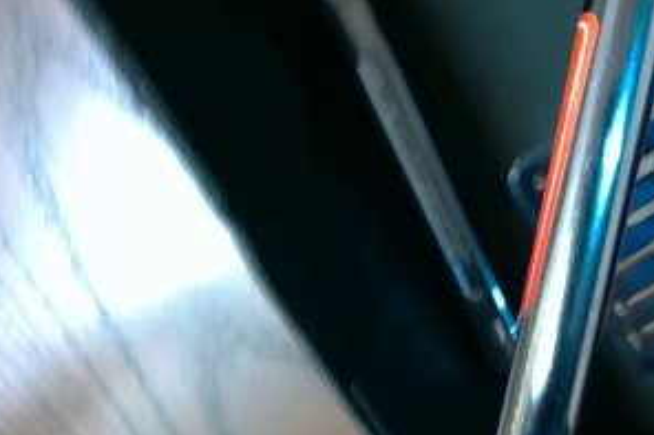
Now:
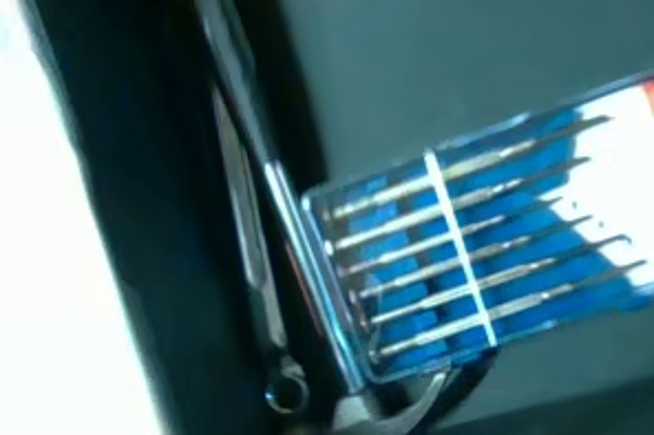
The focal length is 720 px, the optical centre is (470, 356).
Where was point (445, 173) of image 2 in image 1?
out of view
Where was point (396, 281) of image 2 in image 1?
[653, 245]
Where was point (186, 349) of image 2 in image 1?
[437, 428]
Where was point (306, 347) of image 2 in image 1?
hidden
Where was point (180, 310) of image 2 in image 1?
[415, 380]
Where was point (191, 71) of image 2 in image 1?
[320, 38]
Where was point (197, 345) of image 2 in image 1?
[445, 412]
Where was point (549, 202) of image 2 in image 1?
out of view
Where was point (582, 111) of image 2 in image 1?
out of view
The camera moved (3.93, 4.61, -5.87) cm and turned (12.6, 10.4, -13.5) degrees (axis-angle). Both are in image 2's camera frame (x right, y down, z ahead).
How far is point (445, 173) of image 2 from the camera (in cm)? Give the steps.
In image 1: out of view, so can't triangulate
Depth by eye ≈ 24.4 cm
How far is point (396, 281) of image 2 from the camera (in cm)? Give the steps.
In image 1: (653, 245)
Lens distortion: small
Corrected for the turn = (653, 245) rotated by (-12.6, -10.4, 13.5) degrees = (520, 433)
Parallax in y = 433 − 281 = 152 px
Pixels from centre = 433 − 356 = 77 px
Depth = (focal length × move down − pixels from centre × move ahead) ÷ parallax = (720 × 4.61 − 77 × (-5.87)) ÷ 152 = (3319.2 − (-451.99)) ÷ 152 = 3771.19 ÷ 152 = 24.8 cm
